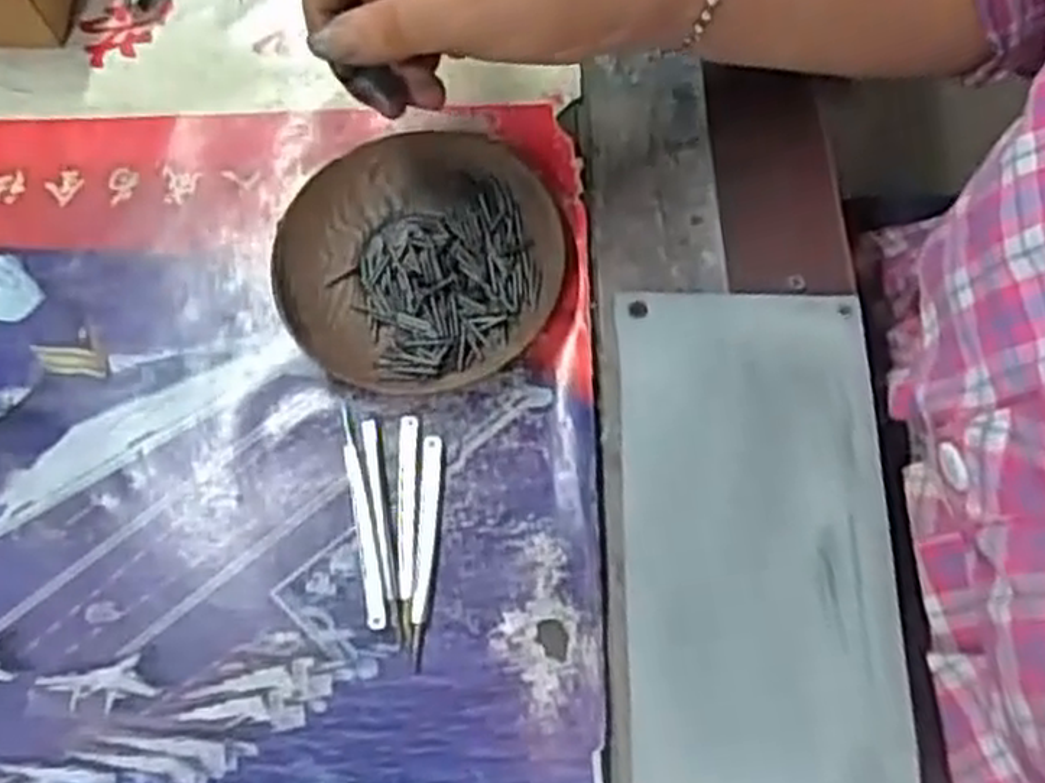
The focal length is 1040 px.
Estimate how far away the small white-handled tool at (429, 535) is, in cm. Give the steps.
Edge pixels: (435, 435), (417, 664)
Physical size across the view ≈ 8.8 cm
Size in pixels = sqrt((435 - 417)^2 + (664 - 435)^2) = 230 px
Distance from the camera = focal length * physical size / size in pixels = 1040 * 8.8 / 230 = 39.8 cm
